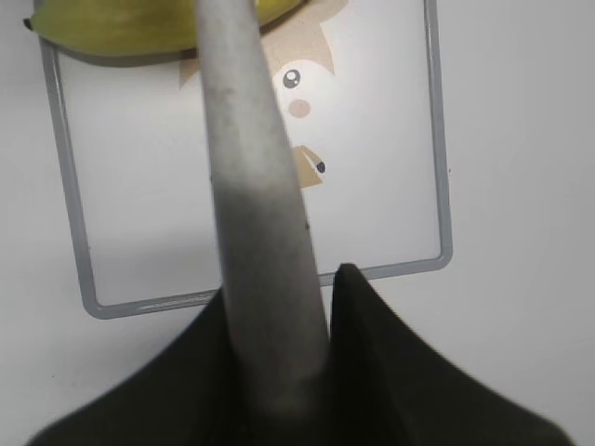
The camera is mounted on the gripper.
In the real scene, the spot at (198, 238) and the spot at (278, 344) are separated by 18.9 centimeters, point to point.
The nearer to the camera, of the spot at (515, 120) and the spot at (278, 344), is the spot at (278, 344).
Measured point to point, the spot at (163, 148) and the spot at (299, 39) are 10.0 centimeters apart.
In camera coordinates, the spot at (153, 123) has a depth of 25.9 centimeters.
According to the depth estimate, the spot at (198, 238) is 26.9 centimeters from the camera.
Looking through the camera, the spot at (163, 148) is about 26.1 centimeters away.
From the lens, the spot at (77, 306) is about 27.0 centimeters away.
